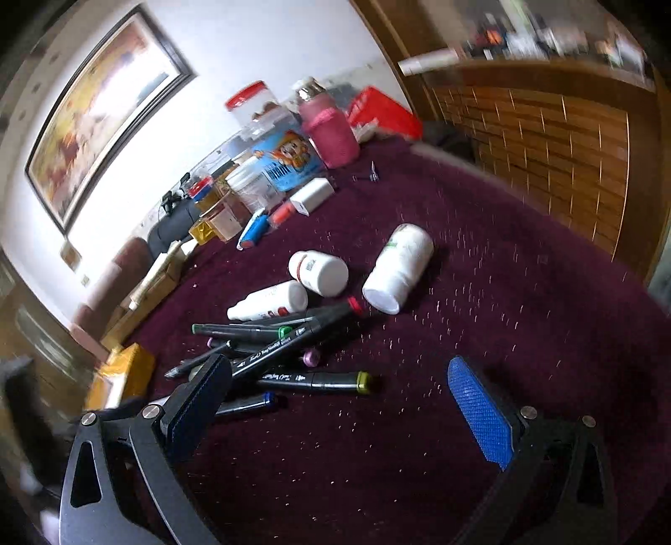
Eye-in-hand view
1. In this picture, how far from the camera is point (375, 336)? No need to be exact. Answer in a sentence.
Looking through the camera, point (375, 336) is about 0.18 m away.
2. what depth is point (534, 144) at
No need to be exact. Answer in a sentence.
The z-distance from the camera to point (534, 144) is 0.54 m.
3. Check: point (370, 108) nearer than 0.4 m to camera? (Y/N)
N
4. Give me the depth of point (476, 463). No need to be exact. Answer in a sentence.
The distance from the camera to point (476, 463) comes out to 0.09 m.
5. Is point (370, 78) out past 0.7 m from the camera? (Y/N)
Y
6. Which object lies further away from the lens, point (498, 112) or point (420, 282)? Answer in a sentence.
Between point (420, 282) and point (498, 112), the one that lies farther from the camera is point (498, 112).
7. How much distance lies between point (370, 108) and point (476, 463), point to point? No need to be exact. Answer in a sentence.
The distance of point (370, 108) from point (476, 463) is about 1.13 m.
